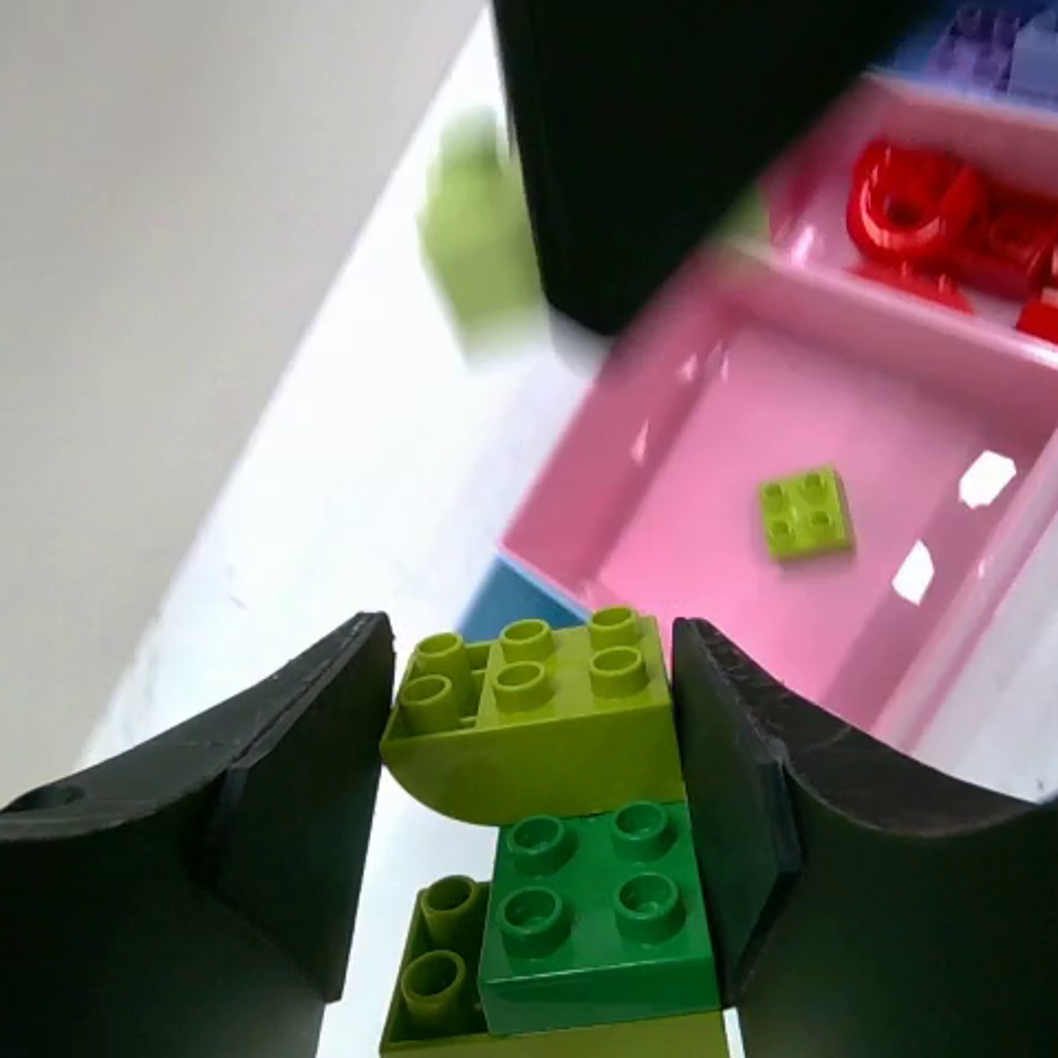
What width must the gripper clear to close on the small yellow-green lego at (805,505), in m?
0.032 m
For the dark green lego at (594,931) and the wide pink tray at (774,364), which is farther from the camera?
the wide pink tray
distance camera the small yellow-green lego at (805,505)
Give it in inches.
13.6 in
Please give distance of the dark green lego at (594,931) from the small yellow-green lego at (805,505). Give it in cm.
25.8 cm
